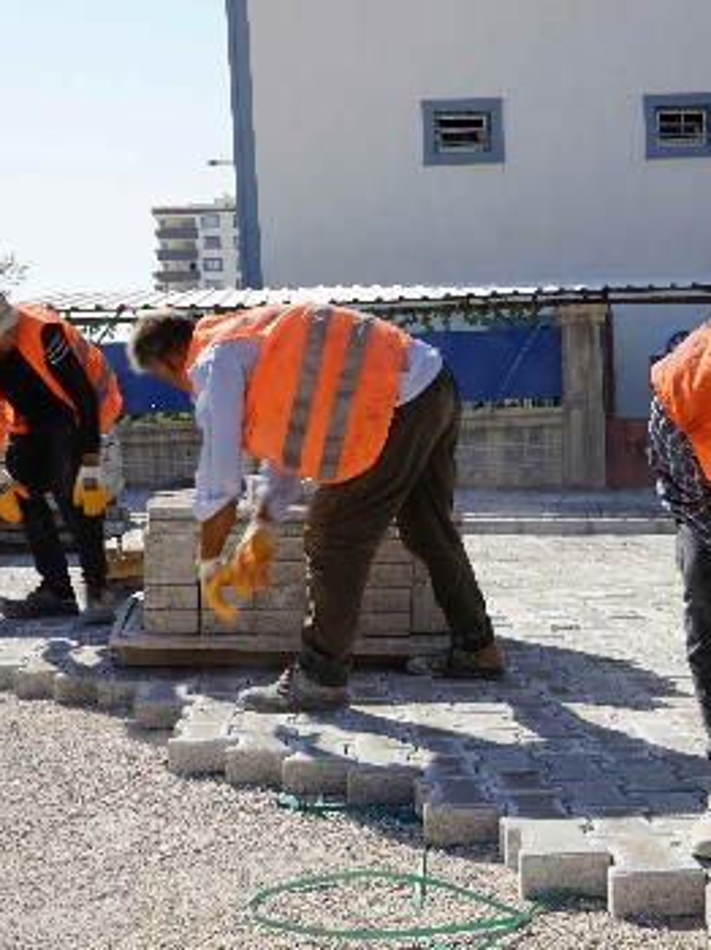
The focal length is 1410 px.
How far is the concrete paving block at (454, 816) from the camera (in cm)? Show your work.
Opposite edges: (418, 811), (501, 811)
Actual size: about 23.6 cm
Size in pixels = 501 - 418 = 83 px
Depth = focal length * actual size / size in pixels = 1410 * 23.6 / 83 = 400.9 cm
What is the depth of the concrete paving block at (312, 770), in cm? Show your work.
Opposite edges: (280, 773), (348, 773)
Actual size: about 21.6 cm
Size in pixels = 348 - 280 = 68 px
Depth = focal length * actual size / size in pixels = 1410 * 21.6 / 68 = 447.9 cm
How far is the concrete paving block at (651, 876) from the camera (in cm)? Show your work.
Opposite edges: (607, 876), (706, 876)
Actual size: about 24.3 cm
Size in pixels = 706 - 607 = 99 px
Depth = focal length * actual size / size in pixels = 1410 * 24.3 / 99 = 346.1 cm
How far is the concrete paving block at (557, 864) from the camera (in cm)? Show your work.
Opposite edges: (517, 859), (611, 859)
Actual size: about 23.9 cm
Size in pixels = 611 - 517 = 94 px
Depth = focal length * actual size / size in pixels = 1410 * 23.9 / 94 = 358.5 cm
